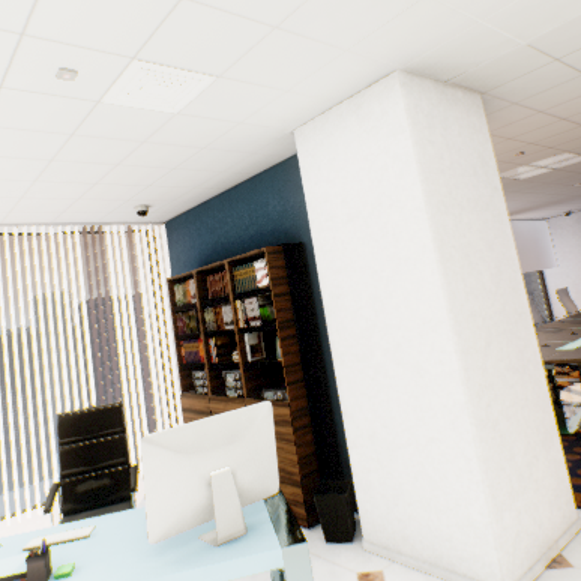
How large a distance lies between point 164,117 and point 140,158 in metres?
0.75

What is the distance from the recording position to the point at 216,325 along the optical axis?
469 cm

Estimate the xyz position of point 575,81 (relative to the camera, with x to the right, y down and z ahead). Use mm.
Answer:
(2118, -1573, 3572)

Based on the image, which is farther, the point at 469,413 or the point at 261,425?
the point at 469,413

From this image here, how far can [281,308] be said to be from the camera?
156 inches

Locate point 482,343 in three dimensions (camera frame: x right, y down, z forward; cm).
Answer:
(113, 29, 299)

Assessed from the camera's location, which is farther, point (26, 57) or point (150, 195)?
point (150, 195)

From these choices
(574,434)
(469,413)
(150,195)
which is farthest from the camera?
(574,434)

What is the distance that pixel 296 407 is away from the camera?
12.9 feet

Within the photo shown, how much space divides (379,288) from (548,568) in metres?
1.83

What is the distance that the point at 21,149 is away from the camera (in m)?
3.05

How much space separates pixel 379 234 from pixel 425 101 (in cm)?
89

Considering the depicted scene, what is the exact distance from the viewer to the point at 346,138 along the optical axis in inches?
126

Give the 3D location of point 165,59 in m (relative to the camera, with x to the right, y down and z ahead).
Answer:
(-0.63, -1.16, 2.27)

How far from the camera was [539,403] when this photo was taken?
3334 mm

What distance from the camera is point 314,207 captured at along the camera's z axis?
11.5 ft

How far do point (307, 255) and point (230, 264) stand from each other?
2.39 feet

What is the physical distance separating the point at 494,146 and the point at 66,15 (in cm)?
447

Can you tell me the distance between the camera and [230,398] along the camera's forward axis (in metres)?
4.51

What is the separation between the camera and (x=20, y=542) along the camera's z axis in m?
2.45

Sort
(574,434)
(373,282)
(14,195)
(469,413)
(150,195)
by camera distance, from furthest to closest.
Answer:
(574,434), (150,195), (14,195), (373,282), (469,413)

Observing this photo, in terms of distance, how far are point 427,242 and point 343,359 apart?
3.50 ft

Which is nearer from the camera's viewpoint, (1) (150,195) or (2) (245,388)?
(2) (245,388)
